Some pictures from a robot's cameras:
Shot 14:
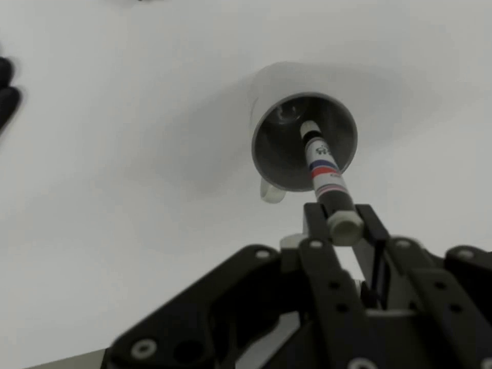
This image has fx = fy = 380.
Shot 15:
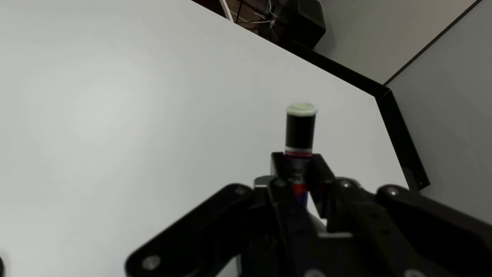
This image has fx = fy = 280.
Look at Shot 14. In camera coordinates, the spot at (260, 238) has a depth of 0.502m.
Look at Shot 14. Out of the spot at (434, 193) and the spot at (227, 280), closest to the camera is the spot at (227, 280).
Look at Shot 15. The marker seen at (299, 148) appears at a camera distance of 0.159m.
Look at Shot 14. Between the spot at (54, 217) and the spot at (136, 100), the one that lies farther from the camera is the spot at (54, 217).
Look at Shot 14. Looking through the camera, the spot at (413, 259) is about 0.116m away.
